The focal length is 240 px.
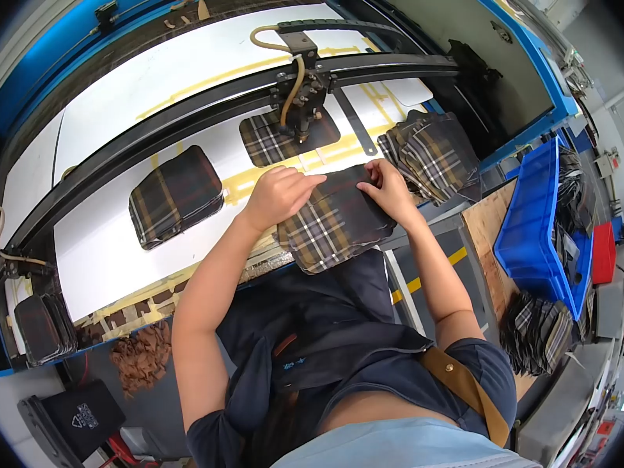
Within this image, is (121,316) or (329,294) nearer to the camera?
(121,316)

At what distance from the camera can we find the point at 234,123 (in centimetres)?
45.8

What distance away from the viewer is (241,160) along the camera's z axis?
446 mm

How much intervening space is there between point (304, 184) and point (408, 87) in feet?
1.502

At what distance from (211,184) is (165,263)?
0.176 metres

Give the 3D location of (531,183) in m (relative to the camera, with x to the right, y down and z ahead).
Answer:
(0.716, -0.164, 0.519)

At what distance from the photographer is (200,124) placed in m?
0.316

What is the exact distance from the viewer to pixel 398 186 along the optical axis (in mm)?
392

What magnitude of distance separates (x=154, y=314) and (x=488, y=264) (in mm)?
790

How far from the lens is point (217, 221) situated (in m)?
0.421

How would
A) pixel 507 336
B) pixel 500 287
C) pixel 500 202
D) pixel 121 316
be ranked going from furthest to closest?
pixel 500 202 > pixel 500 287 > pixel 507 336 > pixel 121 316

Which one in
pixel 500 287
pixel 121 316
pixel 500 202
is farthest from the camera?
pixel 500 202

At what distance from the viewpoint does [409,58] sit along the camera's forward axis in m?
0.376

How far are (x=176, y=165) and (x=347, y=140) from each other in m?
0.359

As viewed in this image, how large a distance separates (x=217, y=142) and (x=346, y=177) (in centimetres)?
27.5

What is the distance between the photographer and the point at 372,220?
1.478ft

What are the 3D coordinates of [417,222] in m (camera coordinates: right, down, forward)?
(0.179, -0.019, 0.379)

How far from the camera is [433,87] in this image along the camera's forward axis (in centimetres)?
52.1

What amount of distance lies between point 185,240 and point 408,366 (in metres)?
0.423

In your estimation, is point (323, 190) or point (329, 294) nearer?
point (323, 190)

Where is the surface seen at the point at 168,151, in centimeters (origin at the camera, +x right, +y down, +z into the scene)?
(-30.8, -17.5, 42.5)

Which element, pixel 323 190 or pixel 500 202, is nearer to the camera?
pixel 323 190

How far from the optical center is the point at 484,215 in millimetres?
531
